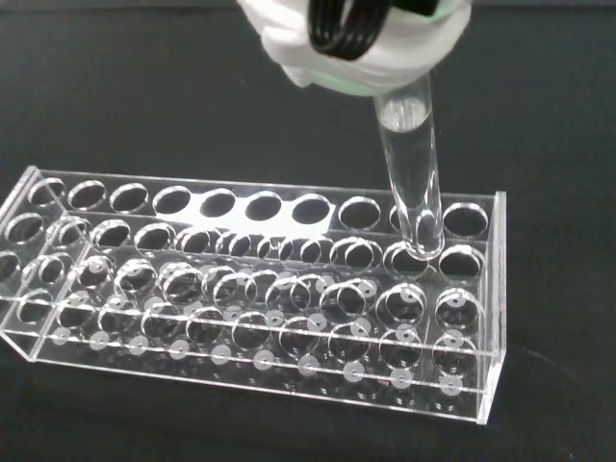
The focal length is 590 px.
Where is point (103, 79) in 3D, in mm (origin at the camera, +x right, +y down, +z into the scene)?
(-169, -124, 482)

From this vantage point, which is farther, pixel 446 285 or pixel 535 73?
pixel 535 73

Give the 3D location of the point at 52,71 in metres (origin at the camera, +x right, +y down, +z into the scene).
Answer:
(-0.217, -0.134, 0.498)

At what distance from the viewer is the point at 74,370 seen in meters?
0.32

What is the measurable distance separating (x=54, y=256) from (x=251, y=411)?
12.4 cm

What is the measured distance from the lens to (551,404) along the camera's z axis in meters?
0.28

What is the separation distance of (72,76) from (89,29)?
0.07 m

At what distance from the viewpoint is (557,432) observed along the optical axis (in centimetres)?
26.9

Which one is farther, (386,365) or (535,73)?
(535,73)

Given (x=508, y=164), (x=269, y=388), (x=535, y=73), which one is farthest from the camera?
(x=535, y=73)

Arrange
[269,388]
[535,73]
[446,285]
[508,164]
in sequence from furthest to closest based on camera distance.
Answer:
[535,73]
[508,164]
[269,388]
[446,285]

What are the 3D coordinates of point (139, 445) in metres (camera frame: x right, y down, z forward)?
(-0.084, 0.104, 0.289)

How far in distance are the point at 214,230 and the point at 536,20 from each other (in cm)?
32.3

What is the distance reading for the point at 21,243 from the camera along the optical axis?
0.957 ft

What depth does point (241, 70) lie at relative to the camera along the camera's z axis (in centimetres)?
46.6

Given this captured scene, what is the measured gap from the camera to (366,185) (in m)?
0.38

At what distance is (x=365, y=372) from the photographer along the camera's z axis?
28.3cm

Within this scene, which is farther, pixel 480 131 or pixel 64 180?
pixel 480 131

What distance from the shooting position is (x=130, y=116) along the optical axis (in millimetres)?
448

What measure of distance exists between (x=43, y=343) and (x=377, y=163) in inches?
8.94

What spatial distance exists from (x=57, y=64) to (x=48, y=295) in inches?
11.40

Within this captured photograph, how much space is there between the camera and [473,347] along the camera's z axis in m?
0.25

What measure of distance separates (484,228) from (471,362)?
6.3cm
